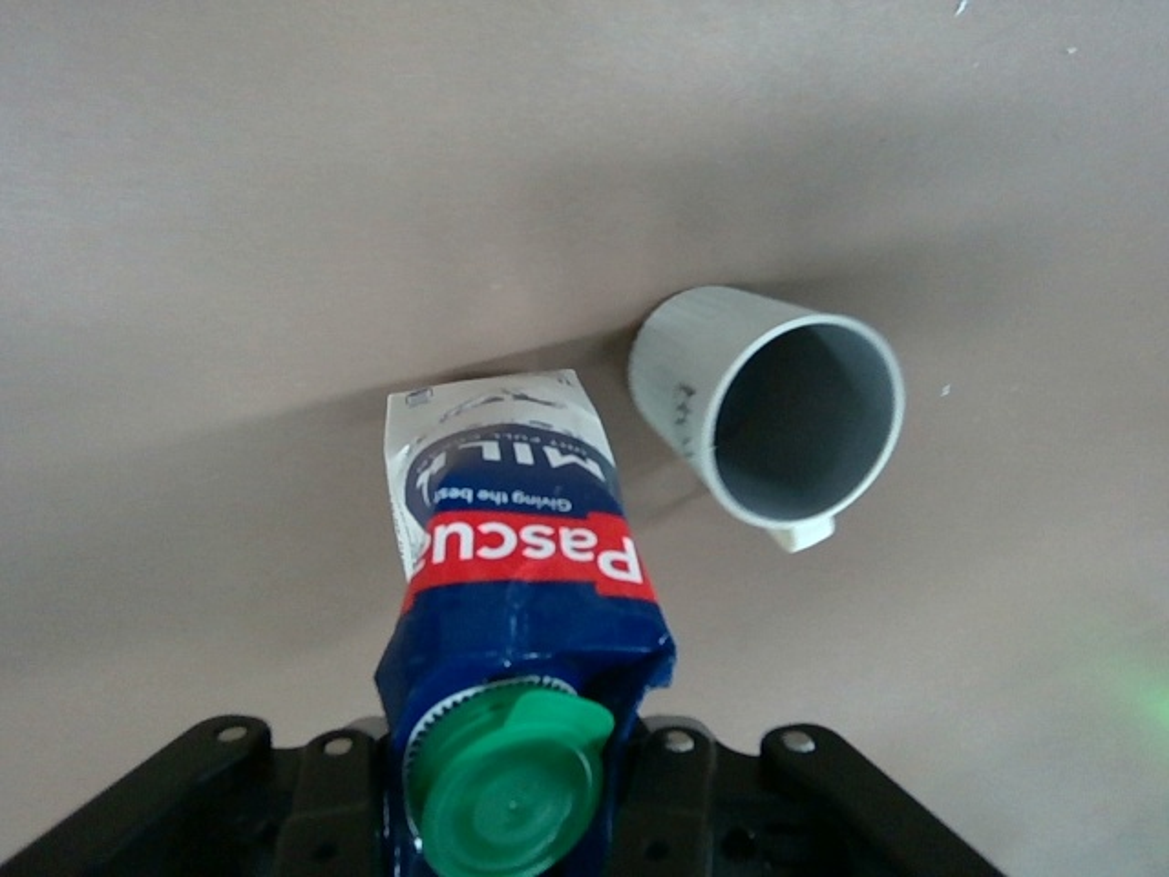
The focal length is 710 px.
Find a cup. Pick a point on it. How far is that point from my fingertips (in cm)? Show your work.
Where the fingertips would meet: at (545, 714), depth ≈ 16.4 cm
Cup: at (810, 419), depth ≈ 32.1 cm
Forward = object depth - fingertip depth = 32.1 - 16.4 = 15.7 cm
Right of the fingertips ≈ 11.0 cm
Down from the fingertips ≈ -7.5 cm
Distance = √(forward² + right² + down²) = √(15.7² + 11.0² + (-7.5)²) = 20.6 cm
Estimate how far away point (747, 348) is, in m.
0.24
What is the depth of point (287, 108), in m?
0.27
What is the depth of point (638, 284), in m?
0.33
